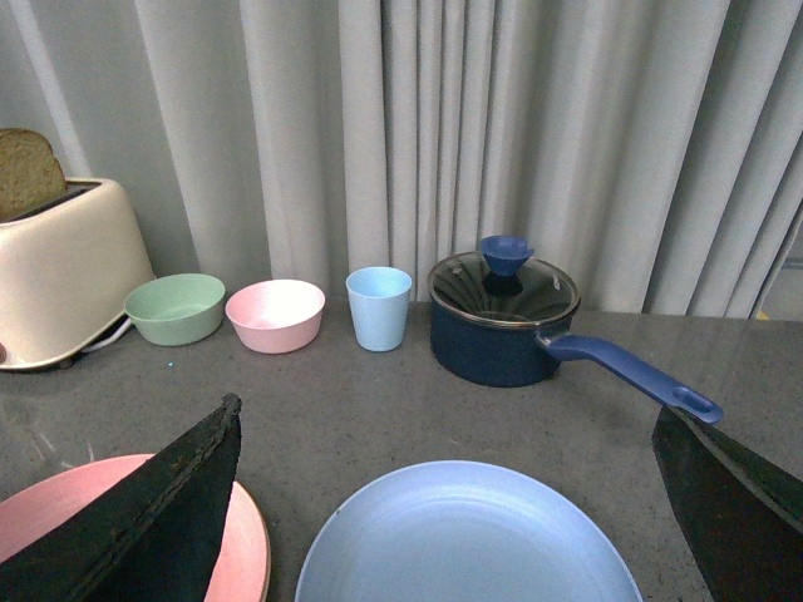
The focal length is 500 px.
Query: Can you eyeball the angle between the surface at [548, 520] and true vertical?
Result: 55 deg
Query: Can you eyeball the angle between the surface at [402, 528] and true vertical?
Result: 75 deg
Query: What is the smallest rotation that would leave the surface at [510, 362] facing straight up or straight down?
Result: 84 deg
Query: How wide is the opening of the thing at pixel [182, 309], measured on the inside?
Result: 4 inches
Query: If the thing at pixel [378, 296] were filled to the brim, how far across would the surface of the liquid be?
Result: 3 inches
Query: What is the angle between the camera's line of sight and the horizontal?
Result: 29 deg
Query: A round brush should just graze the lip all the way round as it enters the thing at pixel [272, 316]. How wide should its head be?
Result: 5 inches
